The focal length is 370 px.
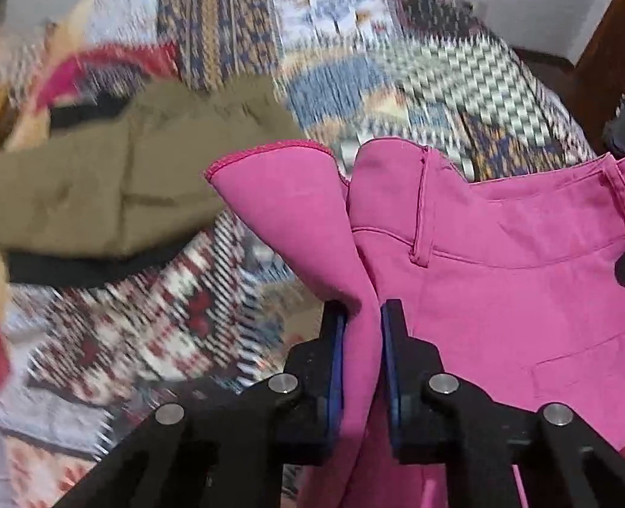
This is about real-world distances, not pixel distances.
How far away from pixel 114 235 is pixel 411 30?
500 mm

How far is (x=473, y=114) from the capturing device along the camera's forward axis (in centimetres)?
36.9

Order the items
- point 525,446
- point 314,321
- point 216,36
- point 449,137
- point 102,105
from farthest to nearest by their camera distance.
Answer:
point 216,36
point 102,105
point 449,137
point 314,321
point 525,446

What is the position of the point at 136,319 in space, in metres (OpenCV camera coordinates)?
(-0.145, 0.055, 0.278)

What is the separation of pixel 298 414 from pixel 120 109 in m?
0.431

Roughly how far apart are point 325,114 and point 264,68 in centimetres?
18.1

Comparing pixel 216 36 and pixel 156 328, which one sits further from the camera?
pixel 216 36

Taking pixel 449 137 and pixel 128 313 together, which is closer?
pixel 128 313

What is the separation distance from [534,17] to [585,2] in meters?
0.424

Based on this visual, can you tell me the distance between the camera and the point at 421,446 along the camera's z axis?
6.8 centimetres

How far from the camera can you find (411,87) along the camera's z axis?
1.122ft

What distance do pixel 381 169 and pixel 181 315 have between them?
171 millimetres

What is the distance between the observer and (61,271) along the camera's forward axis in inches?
10.77

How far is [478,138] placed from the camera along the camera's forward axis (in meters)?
0.347

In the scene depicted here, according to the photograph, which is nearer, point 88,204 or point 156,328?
point 156,328

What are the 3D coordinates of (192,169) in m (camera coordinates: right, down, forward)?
(-0.111, -0.074, 0.320)

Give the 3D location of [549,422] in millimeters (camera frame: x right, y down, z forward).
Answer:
(48, 37, 60)

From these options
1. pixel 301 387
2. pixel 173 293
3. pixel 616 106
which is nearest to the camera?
pixel 301 387

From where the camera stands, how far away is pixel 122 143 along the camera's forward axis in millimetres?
333

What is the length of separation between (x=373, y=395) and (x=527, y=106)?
1.635 feet

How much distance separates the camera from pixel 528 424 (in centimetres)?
6.5

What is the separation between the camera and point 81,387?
24.2 centimetres

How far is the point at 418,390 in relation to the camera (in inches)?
3.19
